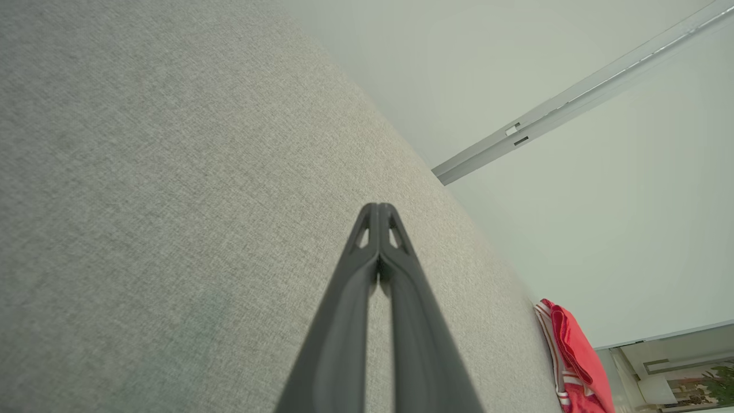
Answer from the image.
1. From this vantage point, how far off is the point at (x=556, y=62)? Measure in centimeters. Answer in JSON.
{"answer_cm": 57.5}
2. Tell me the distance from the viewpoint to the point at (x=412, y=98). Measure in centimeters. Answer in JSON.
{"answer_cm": 68.2}
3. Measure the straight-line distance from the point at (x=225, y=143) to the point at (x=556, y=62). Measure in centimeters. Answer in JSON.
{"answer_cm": 68.5}
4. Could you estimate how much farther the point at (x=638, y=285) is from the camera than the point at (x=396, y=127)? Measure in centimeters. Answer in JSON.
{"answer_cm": 17.3}
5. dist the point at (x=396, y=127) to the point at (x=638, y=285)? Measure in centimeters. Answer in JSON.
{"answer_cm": 96.4}
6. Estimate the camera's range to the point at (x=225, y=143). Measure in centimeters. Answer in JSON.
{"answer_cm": 18.3}
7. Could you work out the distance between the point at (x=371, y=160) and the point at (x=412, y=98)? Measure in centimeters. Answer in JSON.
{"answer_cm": 44.6}
